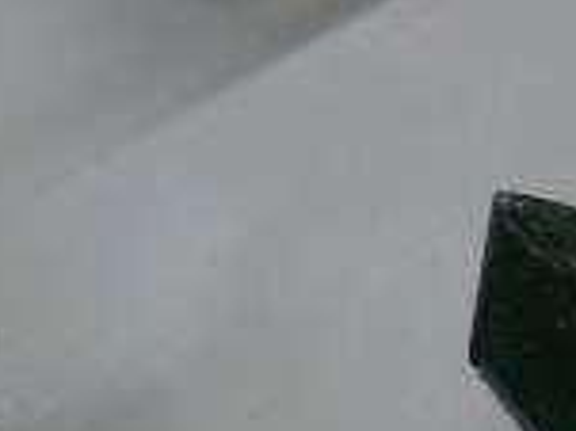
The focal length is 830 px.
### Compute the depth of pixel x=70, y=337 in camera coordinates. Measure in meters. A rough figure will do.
0.14m.

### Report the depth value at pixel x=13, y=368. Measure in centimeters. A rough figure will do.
14cm.

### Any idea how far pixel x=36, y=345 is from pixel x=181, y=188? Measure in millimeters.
45mm.

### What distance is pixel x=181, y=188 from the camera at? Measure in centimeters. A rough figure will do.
17cm.

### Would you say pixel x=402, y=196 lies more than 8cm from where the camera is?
Yes.

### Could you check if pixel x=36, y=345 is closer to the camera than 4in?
No.

